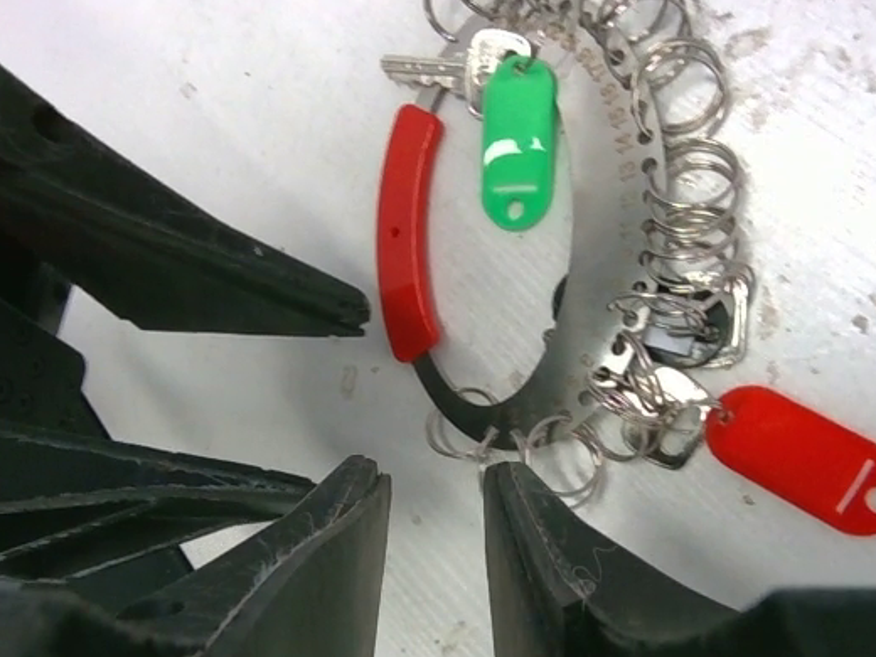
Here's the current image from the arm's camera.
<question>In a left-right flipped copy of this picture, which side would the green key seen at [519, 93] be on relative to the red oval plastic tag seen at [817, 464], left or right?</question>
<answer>Right</answer>
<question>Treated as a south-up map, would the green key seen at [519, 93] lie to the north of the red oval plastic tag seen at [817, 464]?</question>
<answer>No</answer>
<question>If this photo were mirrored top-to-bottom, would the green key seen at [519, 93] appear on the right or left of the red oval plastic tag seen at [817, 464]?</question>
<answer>Left</answer>
